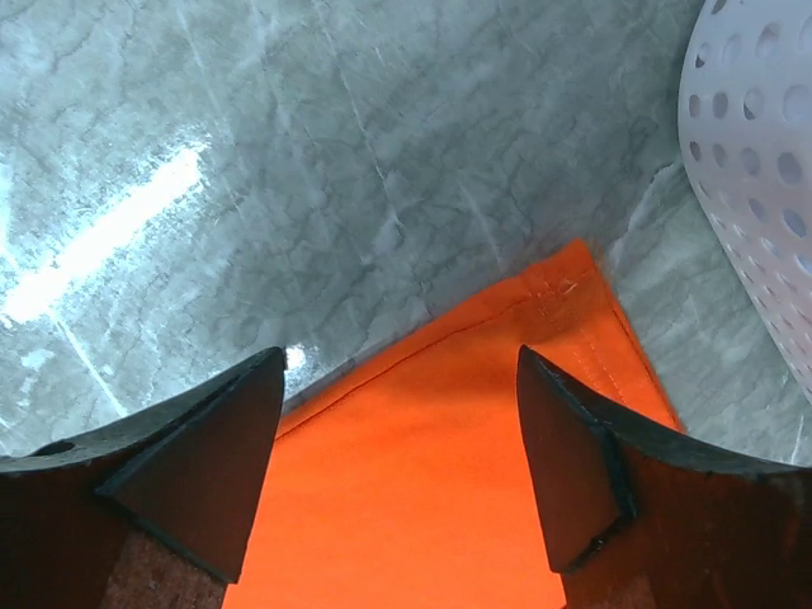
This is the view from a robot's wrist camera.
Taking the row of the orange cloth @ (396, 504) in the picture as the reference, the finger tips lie above it.
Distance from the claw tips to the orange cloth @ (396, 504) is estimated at 65 millimeters.
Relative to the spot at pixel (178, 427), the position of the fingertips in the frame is higher.
